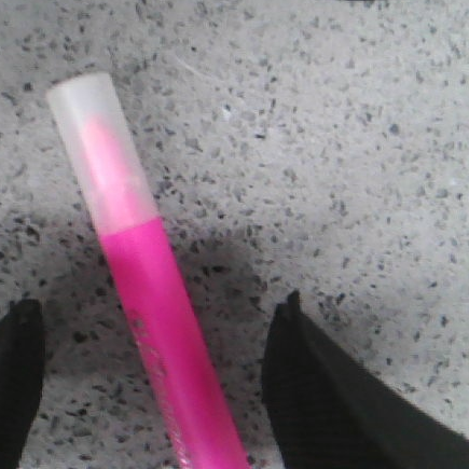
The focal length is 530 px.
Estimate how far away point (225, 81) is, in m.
0.133
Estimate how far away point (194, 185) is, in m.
0.132
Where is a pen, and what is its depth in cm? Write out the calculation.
Pixel: (84, 102)
Edge pixels: (117, 288), (176, 267)
Size in pixels = √((176 - 117)² + (288 - 267)²) = 63 px
True size ≈ 1.4 cm
Distance from the camera = focal length × true size / size in pixels = 530 × 1.4 / 63 = 11.8 cm
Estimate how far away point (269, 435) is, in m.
0.136
